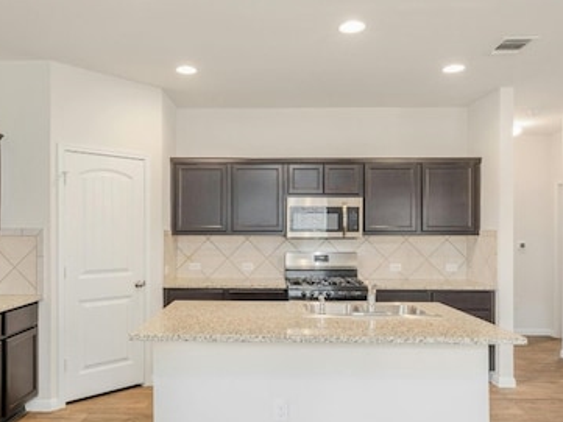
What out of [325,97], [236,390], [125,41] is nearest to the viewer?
[236,390]

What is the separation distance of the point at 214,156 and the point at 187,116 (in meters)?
0.54

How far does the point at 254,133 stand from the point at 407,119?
5.43 ft

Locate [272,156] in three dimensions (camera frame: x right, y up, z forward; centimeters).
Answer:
(-11, 59, 576)

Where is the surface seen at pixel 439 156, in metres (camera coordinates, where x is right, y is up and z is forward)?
(1.68, 0.58, 5.80)

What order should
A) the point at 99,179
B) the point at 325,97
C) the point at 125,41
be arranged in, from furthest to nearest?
the point at 325,97 → the point at 99,179 → the point at 125,41

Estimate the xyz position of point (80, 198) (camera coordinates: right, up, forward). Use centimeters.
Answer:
(-166, 10, 426)

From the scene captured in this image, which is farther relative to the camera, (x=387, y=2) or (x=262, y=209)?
(x=262, y=209)

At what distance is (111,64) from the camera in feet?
13.9

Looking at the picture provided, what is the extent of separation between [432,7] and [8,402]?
3.81m

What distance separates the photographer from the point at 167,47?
3.85 metres

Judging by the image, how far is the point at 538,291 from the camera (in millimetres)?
7177

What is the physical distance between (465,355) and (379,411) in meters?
0.55

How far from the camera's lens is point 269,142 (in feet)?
18.9

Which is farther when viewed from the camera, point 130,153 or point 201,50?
point 130,153

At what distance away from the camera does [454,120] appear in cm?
585

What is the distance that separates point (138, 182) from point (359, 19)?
239 centimetres

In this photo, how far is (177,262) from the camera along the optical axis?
18.2 feet

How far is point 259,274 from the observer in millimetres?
5592

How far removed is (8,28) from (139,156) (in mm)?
1550

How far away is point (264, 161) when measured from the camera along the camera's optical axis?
17.6 feet

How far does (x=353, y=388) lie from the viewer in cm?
284
